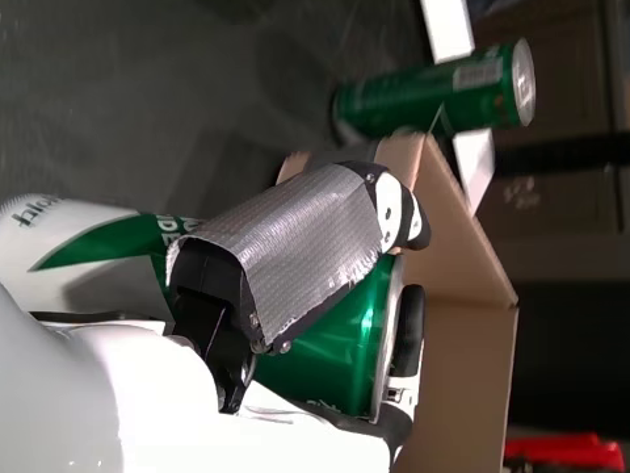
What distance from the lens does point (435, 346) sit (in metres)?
0.43

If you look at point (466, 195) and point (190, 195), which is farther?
point (466, 195)

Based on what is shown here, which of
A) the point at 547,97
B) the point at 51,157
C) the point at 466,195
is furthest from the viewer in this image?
the point at 547,97

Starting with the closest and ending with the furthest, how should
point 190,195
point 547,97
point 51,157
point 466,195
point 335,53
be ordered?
point 51,157 → point 190,195 → point 335,53 → point 466,195 → point 547,97

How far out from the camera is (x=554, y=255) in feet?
6.71

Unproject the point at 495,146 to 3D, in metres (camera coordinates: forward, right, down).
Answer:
(0.777, 0.273, -0.135)

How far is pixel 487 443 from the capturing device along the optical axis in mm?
379

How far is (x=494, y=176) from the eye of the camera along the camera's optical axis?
773 millimetres

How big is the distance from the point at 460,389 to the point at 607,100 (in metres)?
1.70

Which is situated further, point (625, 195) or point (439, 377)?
point (625, 195)

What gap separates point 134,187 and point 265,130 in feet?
0.34

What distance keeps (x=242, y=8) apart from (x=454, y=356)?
302 mm

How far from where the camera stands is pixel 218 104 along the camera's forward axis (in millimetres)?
278

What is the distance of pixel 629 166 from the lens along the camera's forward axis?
65.2 cm

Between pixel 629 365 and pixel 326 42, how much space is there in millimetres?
2416

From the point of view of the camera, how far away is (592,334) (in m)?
2.21

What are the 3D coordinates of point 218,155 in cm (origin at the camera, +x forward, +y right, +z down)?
(27.6, -5.1, -4.2)

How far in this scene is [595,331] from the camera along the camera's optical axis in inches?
86.70

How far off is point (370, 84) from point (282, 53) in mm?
70

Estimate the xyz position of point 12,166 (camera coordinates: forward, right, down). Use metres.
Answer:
(0.187, -0.108, -0.025)

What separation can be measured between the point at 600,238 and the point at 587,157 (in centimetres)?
146.6

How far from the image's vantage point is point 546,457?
1120 millimetres

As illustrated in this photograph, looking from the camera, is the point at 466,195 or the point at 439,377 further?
the point at 466,195
